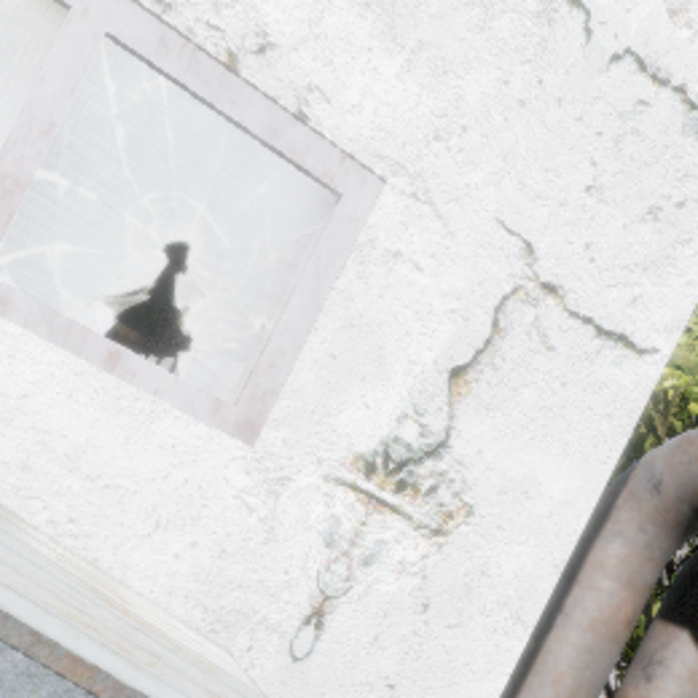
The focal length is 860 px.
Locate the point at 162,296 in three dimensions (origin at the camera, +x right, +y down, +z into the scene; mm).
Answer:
(-3839, -932, 17916)

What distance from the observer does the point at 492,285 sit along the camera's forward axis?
428cm

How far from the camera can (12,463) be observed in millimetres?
3375

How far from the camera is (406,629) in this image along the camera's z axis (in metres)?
4.11

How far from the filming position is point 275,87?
3.83 m

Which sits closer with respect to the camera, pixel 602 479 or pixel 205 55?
pixel 205 55

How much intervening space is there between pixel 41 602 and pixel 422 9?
307cm

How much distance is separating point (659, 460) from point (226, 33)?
3432mm

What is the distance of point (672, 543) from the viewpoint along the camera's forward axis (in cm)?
528

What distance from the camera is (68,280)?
68.5 ft

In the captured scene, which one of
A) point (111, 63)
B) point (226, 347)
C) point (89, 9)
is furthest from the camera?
point (226, 347)

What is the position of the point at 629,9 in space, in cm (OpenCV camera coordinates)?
(132, -155, 456)

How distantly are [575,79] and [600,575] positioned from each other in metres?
2.81

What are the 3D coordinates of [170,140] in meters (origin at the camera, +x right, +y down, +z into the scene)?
(-2.19, -2.41, 11.02)

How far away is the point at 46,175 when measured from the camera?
15993 millimetres

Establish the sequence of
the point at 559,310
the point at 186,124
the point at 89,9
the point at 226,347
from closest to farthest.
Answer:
the point at 89,9 < the point at 559,310 < the point at 186,124 < the point at 226,347

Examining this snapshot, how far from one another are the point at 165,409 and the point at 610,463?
2.40 meters

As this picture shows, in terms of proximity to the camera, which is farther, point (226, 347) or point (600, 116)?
point (226, 347)

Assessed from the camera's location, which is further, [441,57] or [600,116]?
[600,116]

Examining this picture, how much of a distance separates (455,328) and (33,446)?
1999 mm

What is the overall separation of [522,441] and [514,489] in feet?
0.81

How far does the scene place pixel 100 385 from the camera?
11.6 ft

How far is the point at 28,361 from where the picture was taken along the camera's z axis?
3.41 meters
